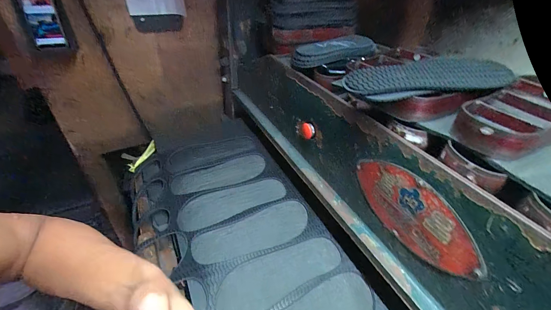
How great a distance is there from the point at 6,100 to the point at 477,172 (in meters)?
1.324

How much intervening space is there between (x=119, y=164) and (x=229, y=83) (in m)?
0.600

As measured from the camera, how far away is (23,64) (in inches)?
32.53

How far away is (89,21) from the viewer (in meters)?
0.798

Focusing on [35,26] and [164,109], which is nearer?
[35,26]

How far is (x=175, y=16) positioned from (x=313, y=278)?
0.881 metres

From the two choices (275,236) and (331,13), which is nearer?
(275,236)

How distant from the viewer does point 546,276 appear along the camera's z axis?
270mm

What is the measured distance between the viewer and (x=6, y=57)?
0.826 m

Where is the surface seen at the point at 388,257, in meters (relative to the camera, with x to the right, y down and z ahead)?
(0.204, 0.185, 0.468)

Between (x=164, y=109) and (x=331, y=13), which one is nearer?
(x=331, y=13)

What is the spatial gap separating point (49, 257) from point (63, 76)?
0.781 metres

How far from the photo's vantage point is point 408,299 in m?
0.418

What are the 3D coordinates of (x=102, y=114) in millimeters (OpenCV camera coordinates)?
(-642, -152, 960)

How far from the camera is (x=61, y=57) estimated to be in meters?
0.806

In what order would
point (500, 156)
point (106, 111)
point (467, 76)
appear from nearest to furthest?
point (500, 156) → point (467, 76) → point (106, 111)

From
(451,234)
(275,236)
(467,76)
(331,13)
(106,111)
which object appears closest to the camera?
(451,234)

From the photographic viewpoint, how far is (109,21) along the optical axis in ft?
2.895

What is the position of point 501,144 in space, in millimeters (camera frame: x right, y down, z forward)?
(274, -13, 315)

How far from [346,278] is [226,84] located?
34.01 inches

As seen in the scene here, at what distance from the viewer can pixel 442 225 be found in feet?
1.195

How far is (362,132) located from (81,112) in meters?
0.994

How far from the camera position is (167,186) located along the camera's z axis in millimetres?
718
